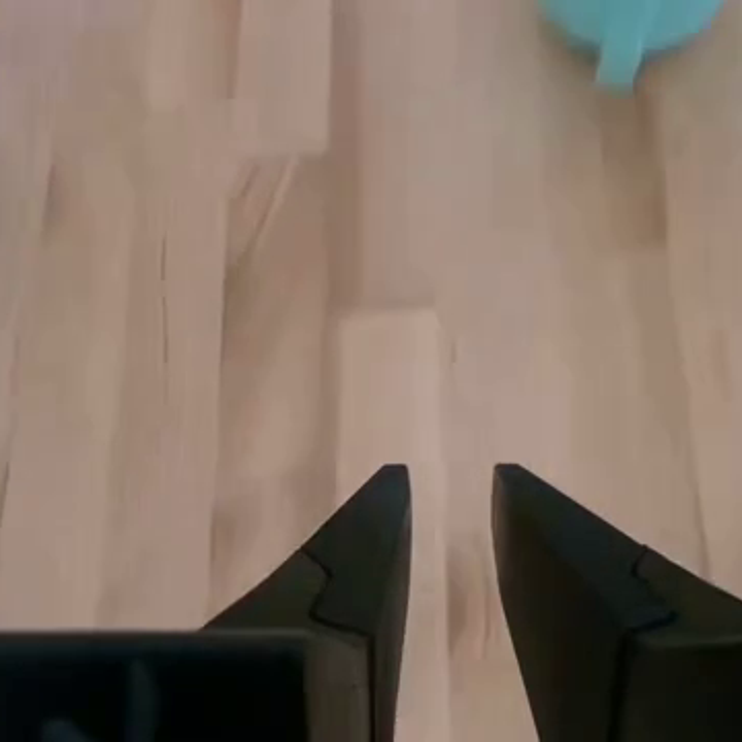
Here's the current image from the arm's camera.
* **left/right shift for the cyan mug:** Right: 83 mm
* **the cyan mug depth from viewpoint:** 278 mm
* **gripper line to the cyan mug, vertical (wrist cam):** Up: 94 mm
